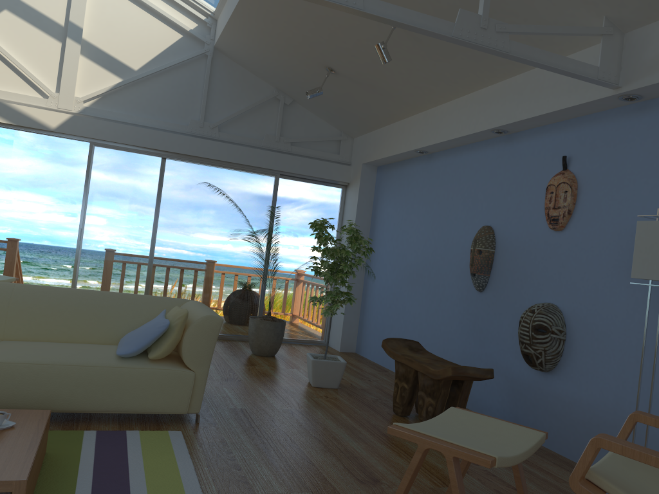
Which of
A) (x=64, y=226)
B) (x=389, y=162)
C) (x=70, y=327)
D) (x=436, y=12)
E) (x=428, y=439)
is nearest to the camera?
(x=428, y=439)

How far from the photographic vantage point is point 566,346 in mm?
3680

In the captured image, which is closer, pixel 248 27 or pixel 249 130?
pixel 248 27

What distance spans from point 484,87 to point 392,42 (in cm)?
81

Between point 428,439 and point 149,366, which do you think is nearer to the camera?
point 428,439

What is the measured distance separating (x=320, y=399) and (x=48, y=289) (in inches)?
80.6

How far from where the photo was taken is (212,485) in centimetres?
253

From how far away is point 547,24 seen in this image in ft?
11.5

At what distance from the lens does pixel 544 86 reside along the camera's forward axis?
387 centimetres

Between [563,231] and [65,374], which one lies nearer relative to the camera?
[65,374]

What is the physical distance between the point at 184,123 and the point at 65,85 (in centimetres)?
122

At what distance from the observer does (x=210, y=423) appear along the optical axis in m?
3.40

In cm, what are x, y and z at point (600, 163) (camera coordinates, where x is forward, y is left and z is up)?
(360, -171, 53)

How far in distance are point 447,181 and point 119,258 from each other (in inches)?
138

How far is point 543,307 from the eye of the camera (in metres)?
3.79

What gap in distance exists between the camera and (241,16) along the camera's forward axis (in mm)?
5363

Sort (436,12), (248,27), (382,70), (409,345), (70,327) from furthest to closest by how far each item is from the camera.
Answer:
(248,27), (382,70), (409,345), (436,12), (70,327)

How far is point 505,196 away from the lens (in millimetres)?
4437

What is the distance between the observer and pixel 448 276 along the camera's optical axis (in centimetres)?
504

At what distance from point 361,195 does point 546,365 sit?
3.40 metres

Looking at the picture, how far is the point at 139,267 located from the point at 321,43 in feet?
9.95

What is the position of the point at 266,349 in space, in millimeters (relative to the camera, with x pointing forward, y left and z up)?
(5698, 633, -1025)

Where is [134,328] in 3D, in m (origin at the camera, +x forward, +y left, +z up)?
(3.78, 1.29, -0.54)
